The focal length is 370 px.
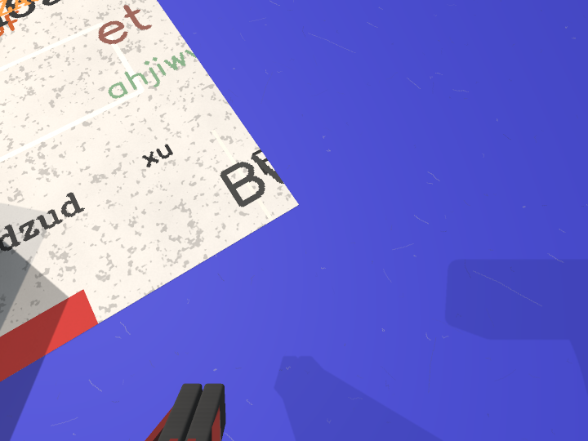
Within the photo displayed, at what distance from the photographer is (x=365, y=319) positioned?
0.158 m

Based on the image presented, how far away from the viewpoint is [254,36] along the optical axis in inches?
8.49

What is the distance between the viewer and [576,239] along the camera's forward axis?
6.62 inches

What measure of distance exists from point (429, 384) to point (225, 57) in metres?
0.194

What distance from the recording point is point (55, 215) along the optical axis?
178mm

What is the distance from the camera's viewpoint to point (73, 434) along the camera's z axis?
14.5 cm

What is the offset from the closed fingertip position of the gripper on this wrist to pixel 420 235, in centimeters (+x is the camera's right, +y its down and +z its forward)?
(8.3, -4.4, 6.7)

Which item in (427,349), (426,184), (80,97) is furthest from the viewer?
(80,97)

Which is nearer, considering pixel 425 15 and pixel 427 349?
pixel 427 349

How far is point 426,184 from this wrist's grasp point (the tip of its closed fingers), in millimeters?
136

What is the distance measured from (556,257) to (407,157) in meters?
0.080

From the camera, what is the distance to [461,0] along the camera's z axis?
222 millimetres

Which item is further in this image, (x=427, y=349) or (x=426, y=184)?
(x=426, y=184)

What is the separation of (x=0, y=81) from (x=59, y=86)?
0.114ft

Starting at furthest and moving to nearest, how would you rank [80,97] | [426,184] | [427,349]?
[80,97]
[426,184]
[427,349]

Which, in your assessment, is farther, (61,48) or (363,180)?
(61,48)

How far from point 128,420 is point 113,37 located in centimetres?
20.3

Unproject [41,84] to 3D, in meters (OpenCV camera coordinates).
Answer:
(-0.141, -0.076, 0.206)

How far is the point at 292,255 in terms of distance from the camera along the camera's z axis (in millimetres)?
169

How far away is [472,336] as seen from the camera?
15.5 cm

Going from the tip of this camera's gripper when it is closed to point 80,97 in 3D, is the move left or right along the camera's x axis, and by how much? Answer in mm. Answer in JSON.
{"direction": "left", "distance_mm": 92}

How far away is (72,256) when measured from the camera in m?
0.171

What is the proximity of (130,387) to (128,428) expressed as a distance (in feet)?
0.048

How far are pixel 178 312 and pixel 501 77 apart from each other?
0.205m

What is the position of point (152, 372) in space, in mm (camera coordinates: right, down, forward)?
(-58, 63, 153)

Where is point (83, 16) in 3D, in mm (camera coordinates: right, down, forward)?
(-127, -123, 224)
